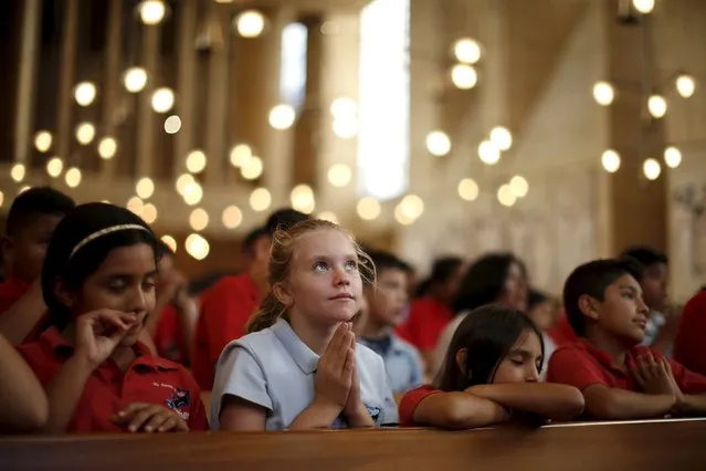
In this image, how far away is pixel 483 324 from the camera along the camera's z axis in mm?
3035

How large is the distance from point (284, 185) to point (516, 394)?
1597 centimetres

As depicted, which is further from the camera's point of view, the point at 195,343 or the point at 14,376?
the point at 195,343

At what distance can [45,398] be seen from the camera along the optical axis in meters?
2.19

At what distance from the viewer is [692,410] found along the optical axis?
322 cm

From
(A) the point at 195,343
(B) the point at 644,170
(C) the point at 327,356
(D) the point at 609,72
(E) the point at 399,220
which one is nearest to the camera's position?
(C) the point at 327,356

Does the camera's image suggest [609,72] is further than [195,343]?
Yes

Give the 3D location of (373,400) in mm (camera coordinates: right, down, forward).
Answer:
(69, 545, 2869)

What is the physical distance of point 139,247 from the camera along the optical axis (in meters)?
2.61

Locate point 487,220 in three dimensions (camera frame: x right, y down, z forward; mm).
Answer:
(2298, -254, 14836)

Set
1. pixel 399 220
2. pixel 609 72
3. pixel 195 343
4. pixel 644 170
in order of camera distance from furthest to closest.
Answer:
1. pixel 399 220
2. pixel 609 72
3. pixel 644 170
4. pixel 195 343

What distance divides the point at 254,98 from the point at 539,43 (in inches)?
289

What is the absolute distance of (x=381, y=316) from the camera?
4.88m

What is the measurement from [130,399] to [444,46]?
14.6 meters

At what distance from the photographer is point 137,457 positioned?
2.12m

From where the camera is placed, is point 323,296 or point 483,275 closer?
point 323,296

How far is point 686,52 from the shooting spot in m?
11.1

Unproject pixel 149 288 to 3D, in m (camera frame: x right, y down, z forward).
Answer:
(-0.62, 0.16, 2.64)

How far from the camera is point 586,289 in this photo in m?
3.60

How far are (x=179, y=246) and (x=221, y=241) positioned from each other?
35.5 inches

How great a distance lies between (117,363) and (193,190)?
10356mm

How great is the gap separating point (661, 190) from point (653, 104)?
4.74 m

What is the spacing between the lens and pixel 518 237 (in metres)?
14.0
